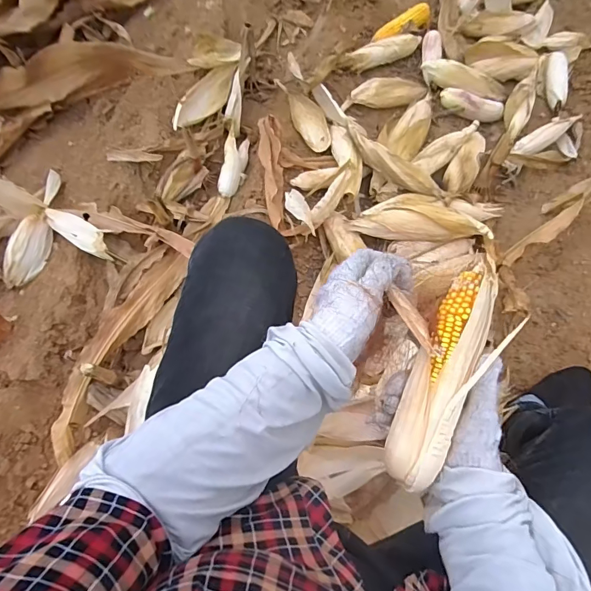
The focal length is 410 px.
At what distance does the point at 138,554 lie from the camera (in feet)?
0.901

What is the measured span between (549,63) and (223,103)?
92.4 cm

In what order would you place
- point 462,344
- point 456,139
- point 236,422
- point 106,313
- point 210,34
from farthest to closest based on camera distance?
point 210,34 → point 456,139 → point 106,313 → point 462,344 → point 236,422

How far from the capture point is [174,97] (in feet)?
3.466

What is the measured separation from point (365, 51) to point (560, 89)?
0.544 meters

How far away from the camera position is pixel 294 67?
105.1cm

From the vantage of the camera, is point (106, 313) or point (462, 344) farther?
point (106, 313)

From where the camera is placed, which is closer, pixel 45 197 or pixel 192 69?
pixel 45 197

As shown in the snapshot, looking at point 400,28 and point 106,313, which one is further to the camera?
point 400,28

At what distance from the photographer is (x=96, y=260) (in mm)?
917

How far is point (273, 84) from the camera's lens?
1177 millimetres

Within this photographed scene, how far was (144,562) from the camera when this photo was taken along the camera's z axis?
10.80 inches

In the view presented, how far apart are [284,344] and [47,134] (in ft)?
3.435

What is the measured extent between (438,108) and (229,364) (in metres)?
1.006

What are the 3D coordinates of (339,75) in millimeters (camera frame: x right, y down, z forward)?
(120, -605, 1125)

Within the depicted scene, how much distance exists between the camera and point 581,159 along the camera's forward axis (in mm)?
1056

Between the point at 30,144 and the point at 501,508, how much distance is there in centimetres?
125.1

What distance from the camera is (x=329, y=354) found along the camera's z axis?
39.1 centimetres

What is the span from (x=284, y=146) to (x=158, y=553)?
948 mm

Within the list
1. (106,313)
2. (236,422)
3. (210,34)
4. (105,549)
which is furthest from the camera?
(210,34)

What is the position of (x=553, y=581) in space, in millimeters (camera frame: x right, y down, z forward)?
(224, 249, 355)

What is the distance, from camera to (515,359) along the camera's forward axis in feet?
2.963

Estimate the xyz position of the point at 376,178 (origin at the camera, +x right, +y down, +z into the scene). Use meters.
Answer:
(0.201, -0.288, 1.010)
